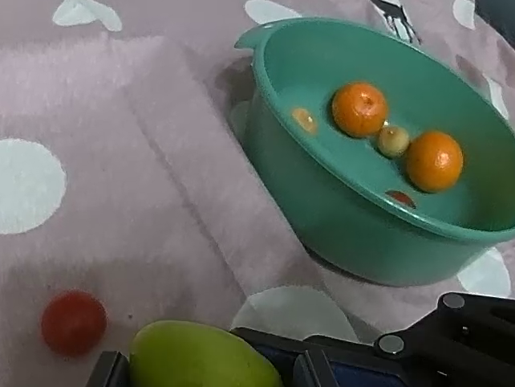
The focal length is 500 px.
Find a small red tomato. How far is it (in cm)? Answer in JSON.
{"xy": [73, 323], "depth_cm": 20.9}
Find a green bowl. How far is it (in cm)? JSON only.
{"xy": [331, 185], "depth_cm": 23.5}
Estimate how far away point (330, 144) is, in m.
0.364
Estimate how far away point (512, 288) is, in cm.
32.2
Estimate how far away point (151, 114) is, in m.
0.309
